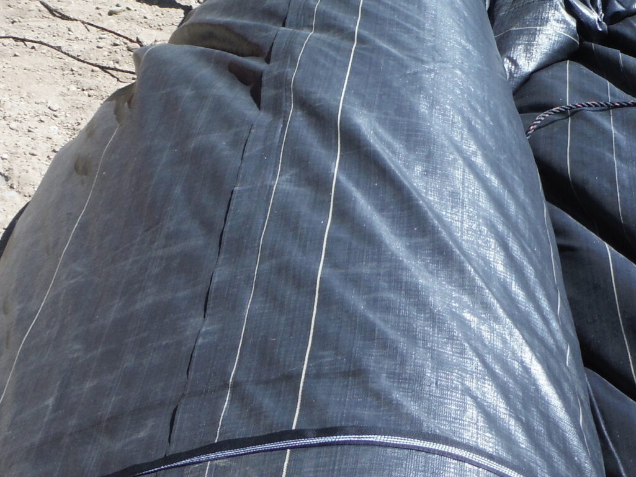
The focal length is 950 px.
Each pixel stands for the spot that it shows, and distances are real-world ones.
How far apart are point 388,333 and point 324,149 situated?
391mm

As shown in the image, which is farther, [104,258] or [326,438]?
[104,258]

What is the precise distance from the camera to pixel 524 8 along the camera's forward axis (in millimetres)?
2332

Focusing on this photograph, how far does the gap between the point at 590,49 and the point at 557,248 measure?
70cm

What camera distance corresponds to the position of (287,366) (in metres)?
1.23

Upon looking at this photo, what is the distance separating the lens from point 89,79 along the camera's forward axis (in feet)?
12.3

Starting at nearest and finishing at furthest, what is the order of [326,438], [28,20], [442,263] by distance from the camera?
1. [326,438]
2. [442,263]
3. [28,20]

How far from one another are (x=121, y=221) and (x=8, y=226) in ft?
5.01

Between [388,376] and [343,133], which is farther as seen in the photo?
[343,133]

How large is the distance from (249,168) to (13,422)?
488 millimetres

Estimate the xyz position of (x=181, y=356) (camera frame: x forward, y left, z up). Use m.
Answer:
(1.30, 0.17, -0.15)

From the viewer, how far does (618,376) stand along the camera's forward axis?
1.58 m

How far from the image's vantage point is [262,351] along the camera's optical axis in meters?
1.26

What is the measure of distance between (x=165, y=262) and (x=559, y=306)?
0.62 m

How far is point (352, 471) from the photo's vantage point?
110 cm

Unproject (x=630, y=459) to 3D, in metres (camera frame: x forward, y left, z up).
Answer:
(1.45, -0.48, -0.34)

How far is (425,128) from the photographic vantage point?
5.22ft

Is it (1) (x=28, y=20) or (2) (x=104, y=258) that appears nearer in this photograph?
(2) (x=104, y=258)

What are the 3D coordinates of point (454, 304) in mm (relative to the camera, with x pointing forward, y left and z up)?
(1302, -188, -89)

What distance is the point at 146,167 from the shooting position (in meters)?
1.70

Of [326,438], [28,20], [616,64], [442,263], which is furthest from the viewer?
[28,20]

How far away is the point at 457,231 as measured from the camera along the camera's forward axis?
142 cm

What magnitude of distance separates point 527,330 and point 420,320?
18 cm
